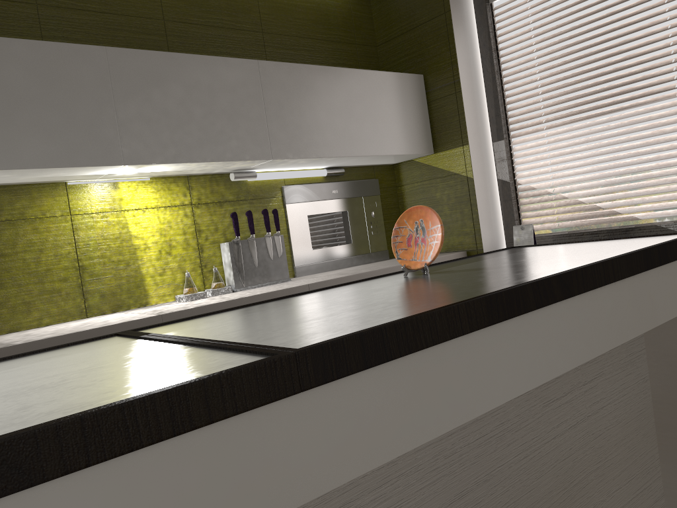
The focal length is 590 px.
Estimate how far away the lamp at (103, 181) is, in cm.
241.8
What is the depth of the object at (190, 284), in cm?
248.4
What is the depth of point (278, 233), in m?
2.735
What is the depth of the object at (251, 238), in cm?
265.3
